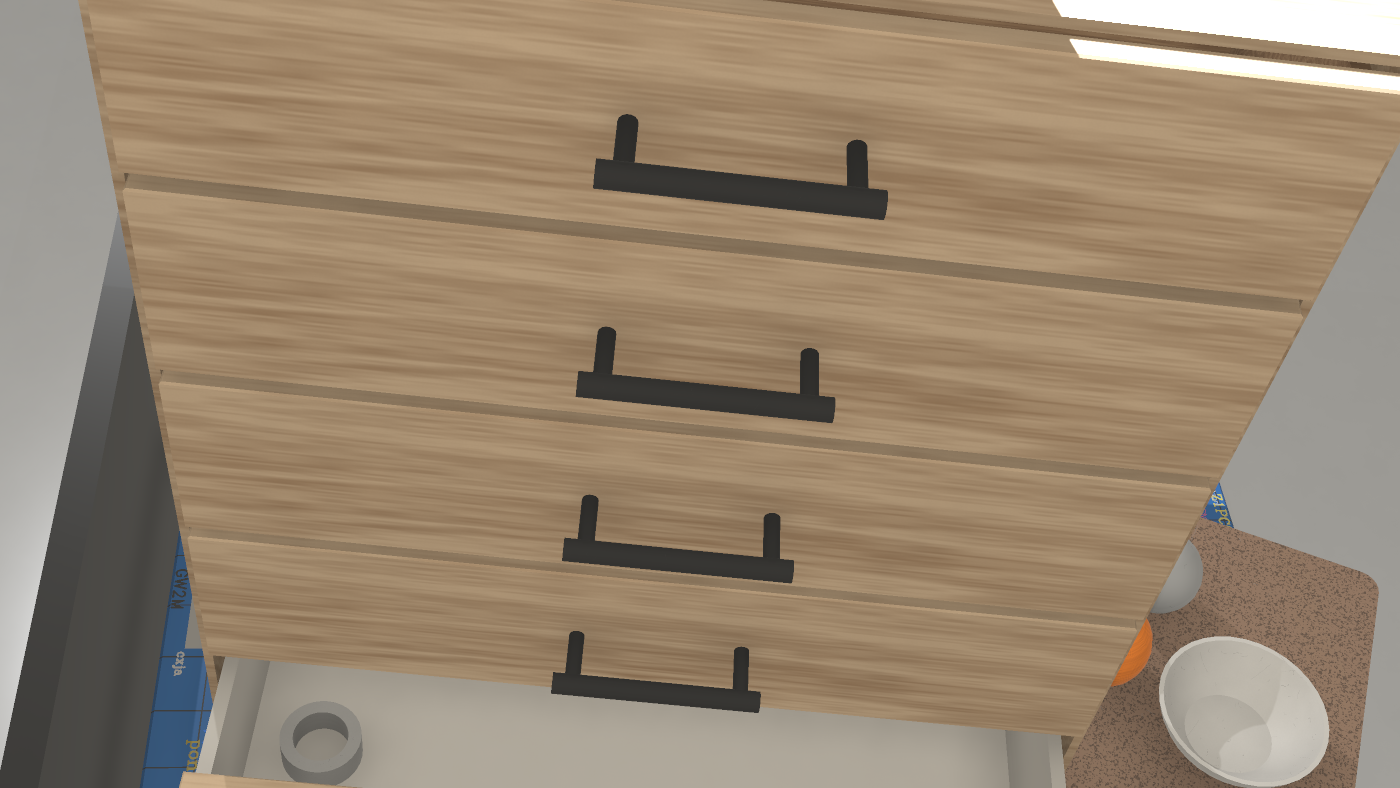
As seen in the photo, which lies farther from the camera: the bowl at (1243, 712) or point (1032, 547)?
The bowl at (1243, 712).

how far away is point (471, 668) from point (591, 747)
14.8 cm.

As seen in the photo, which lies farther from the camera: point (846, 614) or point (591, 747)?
Point (591, 747).

